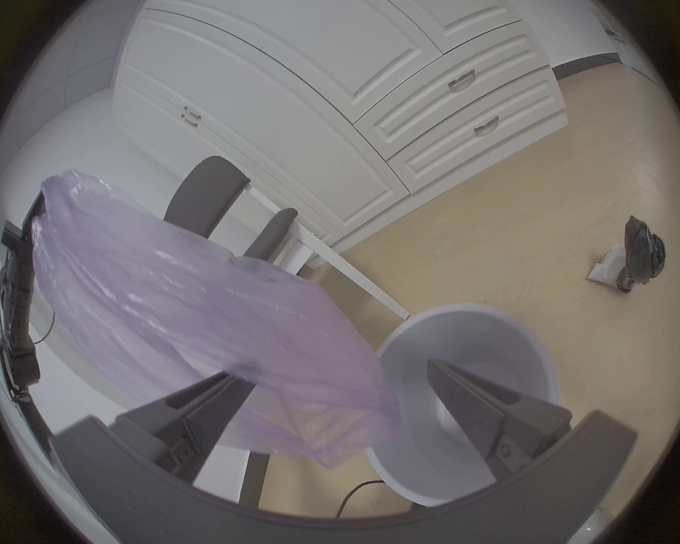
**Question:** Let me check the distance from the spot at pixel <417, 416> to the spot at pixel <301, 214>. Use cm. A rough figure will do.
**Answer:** 90 cm.

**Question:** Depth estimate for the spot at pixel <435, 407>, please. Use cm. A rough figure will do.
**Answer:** 31 cm.

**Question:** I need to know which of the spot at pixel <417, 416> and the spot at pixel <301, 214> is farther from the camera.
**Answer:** The spot at pixel <301, 214>.

